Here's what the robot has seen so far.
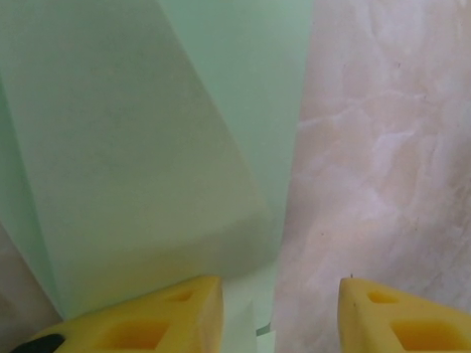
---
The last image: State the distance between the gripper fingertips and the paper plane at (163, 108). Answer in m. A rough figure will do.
About 0.05 meters straight-line.
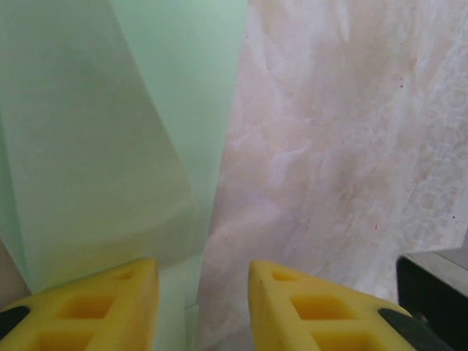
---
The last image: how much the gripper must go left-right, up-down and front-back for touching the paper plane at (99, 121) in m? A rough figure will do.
0.02 meters left, 0.05 meters up and 0.00 meters back, gripper frame.
